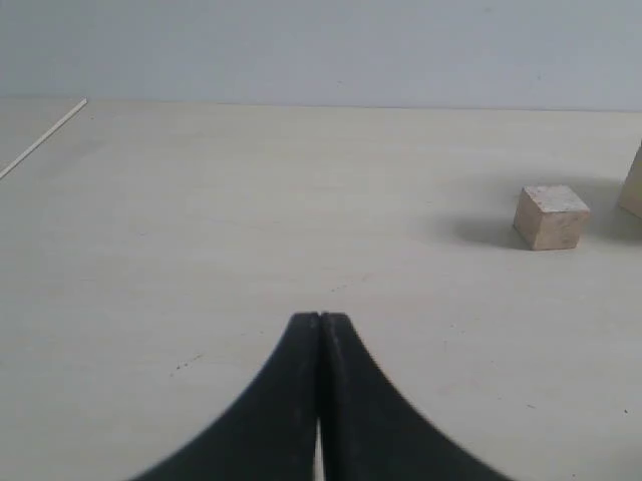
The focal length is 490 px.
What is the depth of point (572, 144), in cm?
57.5
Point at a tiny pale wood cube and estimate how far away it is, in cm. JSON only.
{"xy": [552, 215], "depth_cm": 39.9}
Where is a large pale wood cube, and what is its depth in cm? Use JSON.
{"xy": [629, 200], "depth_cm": 46.2}
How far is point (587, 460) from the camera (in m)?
0.274
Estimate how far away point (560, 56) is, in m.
0.612
